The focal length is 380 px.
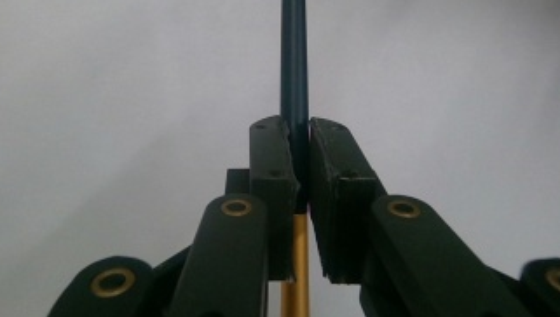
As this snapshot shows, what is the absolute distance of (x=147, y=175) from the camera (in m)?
0.150

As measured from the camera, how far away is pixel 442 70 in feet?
0.703

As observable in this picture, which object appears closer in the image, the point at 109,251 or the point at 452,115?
the point at 109,251

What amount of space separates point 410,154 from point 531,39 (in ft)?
0.436

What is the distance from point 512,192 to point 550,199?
0.021 metres

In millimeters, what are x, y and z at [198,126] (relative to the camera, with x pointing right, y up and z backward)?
(-36, 14, -165)

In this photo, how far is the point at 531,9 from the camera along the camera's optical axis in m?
0.257

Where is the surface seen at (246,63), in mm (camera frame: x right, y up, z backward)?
(-17, 47, -185)

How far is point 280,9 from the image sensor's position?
0.675ft

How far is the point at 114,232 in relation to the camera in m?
0.138

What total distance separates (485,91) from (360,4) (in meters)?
0.086

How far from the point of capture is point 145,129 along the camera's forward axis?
158 millimetres

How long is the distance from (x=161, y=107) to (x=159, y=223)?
0.172ft

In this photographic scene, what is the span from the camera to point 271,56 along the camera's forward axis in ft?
0.625

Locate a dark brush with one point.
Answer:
[295,49]

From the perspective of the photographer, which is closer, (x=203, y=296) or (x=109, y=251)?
(x=203, y=296)

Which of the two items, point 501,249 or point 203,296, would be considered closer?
point 203,296

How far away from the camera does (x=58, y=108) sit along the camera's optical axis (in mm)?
153
